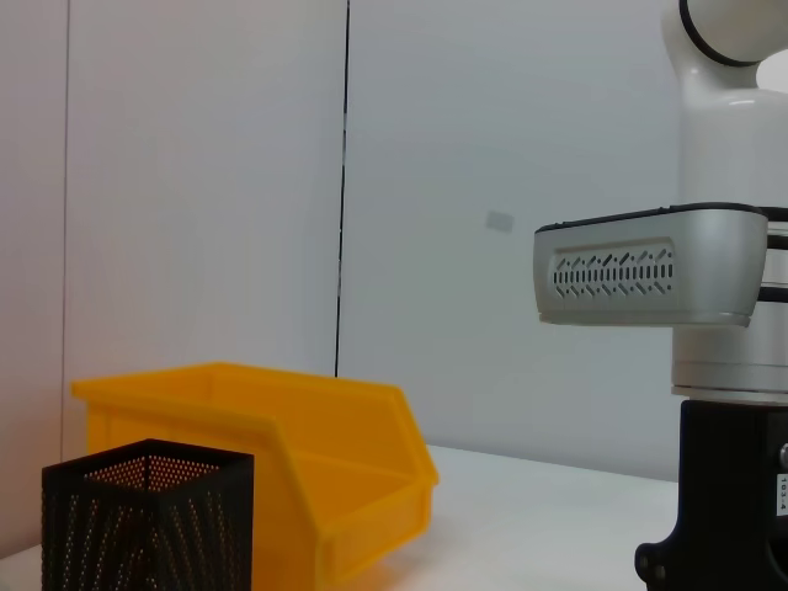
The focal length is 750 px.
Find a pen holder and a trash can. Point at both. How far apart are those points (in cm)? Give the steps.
Pen holder: at (148, 516), depth ≈ 32.2 cm
Trash can: at (331, 456), depth ≈ 55.6 cm
Gap in the image plane ≈ 6.6 cm
Depth gap = 55.6 − 32.2 = 23.4 cm
Total distance = √(gap in the image plane² + depth gap²) = √(6.6² + 23.4²) = 24.3 cm
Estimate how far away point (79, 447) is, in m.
0.58
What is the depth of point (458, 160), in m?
0.85
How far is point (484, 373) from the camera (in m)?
0.85
